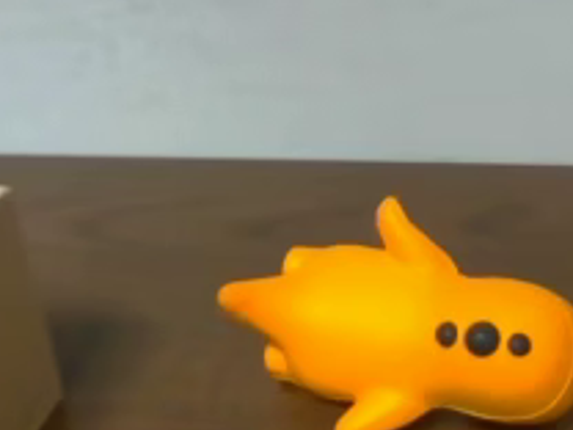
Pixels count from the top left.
the spot at pixel <238, 252> camera range - 52.4 centimetres
the spot at pixel <152, 205> range from camera - 58.8 centimetres
straight-line distance the orange toy at <425, 334> to the spot at pixel <152, 205> - 28.9 centimetres
further back: the orange toy at <425, 334> or the spot at pixel <6, 26> - The spot at pixel <6, 26>
